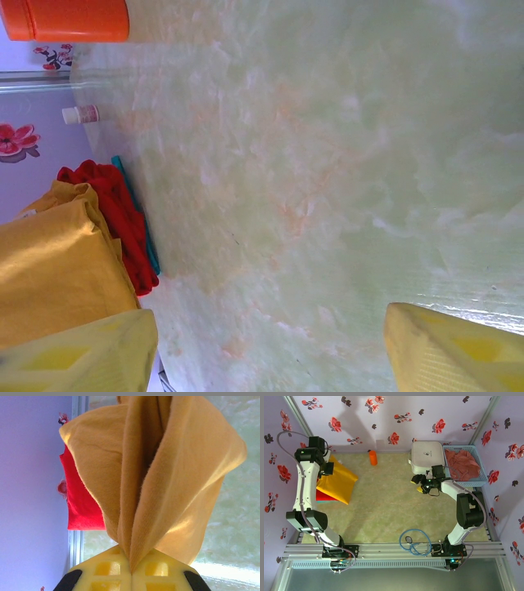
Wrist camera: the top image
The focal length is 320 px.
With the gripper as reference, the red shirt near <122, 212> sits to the left.
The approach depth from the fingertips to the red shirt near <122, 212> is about 35 cm.
